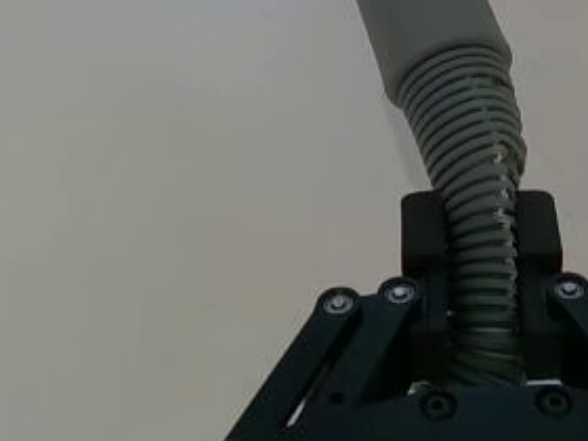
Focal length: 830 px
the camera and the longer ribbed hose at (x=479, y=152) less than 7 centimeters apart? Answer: Nope
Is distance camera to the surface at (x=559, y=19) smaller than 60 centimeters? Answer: Yep
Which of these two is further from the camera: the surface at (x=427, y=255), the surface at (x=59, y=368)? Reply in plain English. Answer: That's the surface at (x=59, y=368).
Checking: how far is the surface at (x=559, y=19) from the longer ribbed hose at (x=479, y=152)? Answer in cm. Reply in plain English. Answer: Around 24.0 centimeters.
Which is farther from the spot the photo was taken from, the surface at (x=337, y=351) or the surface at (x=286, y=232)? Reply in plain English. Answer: The surface at (x=286, y=232) is farther.
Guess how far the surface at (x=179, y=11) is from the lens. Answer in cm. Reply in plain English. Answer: 34.6 centimeters.
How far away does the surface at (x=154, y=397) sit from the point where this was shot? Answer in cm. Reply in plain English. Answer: 26.5 centimeters from the camera.
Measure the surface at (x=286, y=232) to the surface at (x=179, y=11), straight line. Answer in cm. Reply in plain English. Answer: I get 11.0 centimeters.
